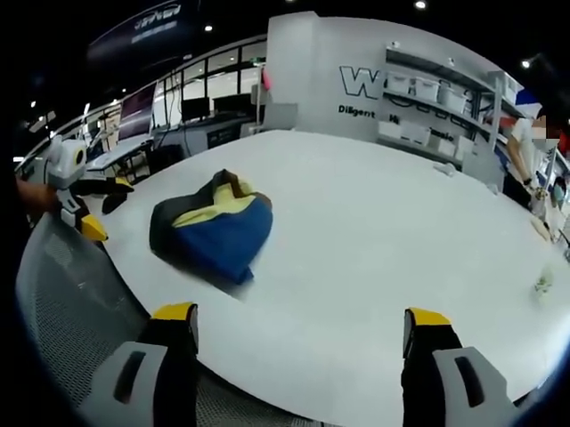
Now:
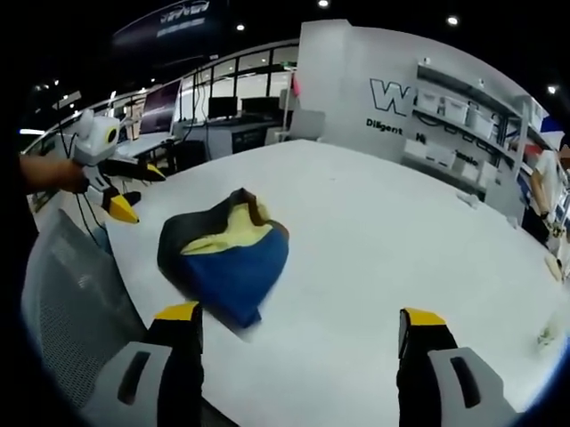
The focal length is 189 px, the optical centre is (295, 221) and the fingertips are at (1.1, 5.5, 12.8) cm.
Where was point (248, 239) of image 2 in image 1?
[235, 207]
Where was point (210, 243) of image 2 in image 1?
[200, 213]
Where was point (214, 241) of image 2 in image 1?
[203, 211]
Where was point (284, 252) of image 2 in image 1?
[269, 219]
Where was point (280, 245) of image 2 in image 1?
[265, 212]
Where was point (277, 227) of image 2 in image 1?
[260, 197]
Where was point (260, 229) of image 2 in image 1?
[245, 200]
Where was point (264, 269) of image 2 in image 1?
[253, 233]
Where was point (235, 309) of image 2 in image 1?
[227, 269]
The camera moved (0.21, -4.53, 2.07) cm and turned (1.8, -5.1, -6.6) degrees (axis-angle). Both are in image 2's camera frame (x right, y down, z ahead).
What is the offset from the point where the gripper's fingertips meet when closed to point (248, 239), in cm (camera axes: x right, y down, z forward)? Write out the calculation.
In image 1: (235, 207)
Lens distortion: small
With the camera's turn undone = (235, 207) rotated by (-1.8, 5.1, 6.6) degrees = (255, 208)
Parallax in y = 208 - 239 = -31 px
Pixels from centre = 208 - 221 = -13 px
Depth = (focal length × move down - pixels from centre × move ahead) / parallax = (189 × (-4.53) - (-13) × 2.07) / (-31) = (-856.17 - (-26.91)) / (-31) = -829.26 / (-31) = 26.8 cm
Right of the camera = (x - centre x) × depth / focal length = (248 - 295) × 26.8 / 189 = -6.7 cm
Down from the camera = (y - centre y) × depth / focal length = (239 - 221) × 26.8 / 189 = 2.6 cm
From the fingertips = (right, down, depth) - fingertips = (-6.7, 2.6, 26.8) - (1.1, 5.5, 12.8) = (-7.8, -2.9, 14.0) cm
Would the fingertips close on that exact spot? no
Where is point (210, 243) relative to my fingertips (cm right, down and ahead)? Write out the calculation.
In image 1: (200, 213)
Lens distortion: too large to triangulate
Depth ≈ 22.6 cm
Right of the camera ≈ -11.0 cm
Down from the camera ≈ 2.8 cm
From the fingertips = (right, down, depth) - fingertips = (-11.0, 2.8, 22.6) - (1.1, 5.5, 12.8) = (-12.1, -2.7, 9.8) cm
Would the fingertips close on that exact spot? no
